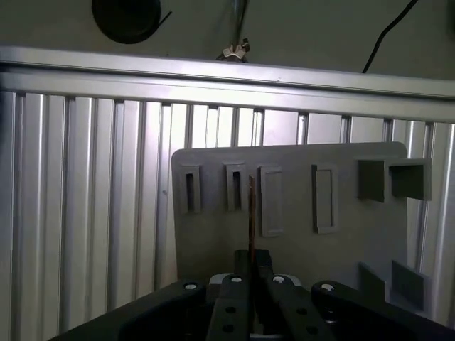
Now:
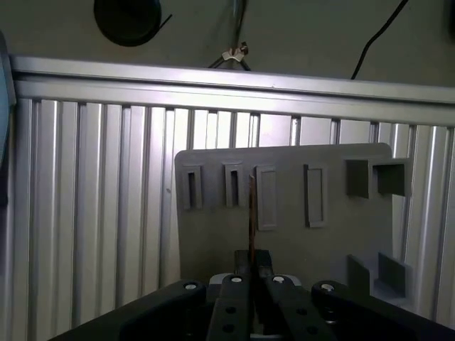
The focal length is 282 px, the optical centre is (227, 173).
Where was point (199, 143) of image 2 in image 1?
[198, 141]
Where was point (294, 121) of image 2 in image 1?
[301, 117]
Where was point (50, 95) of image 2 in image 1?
[35, 88]
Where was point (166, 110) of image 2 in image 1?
[163, 105]
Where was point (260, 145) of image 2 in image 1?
[264, 143]
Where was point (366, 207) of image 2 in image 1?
[379, 211]
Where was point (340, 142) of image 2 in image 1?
[351, 141]
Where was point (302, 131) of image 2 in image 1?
[310, 129]
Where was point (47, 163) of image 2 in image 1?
[32, 163]
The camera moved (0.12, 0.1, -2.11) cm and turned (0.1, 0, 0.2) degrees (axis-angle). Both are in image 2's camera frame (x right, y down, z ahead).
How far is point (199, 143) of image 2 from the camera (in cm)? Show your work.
Match in image 1: (198, 141)
Lens distortion: small
Corrected for the turn = (198, 141) rotated by (-0.1, 0, -0.2) degrees = (198, 142)
Parallax in x = 198 - 199 = -1 px, too small to triangulate
Depth: about 26.2 cm
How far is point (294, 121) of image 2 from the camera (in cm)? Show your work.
Match in image 1: (301, 117)
Lens distortion: small
Corrected for the turn = (301, 117) rotated by (-0.1, 0, -0.2) degrees = (301, 117)
Parallax in x = 301 - 294 = 7 px, too small to triangulate
Depth: about 26.9 cm
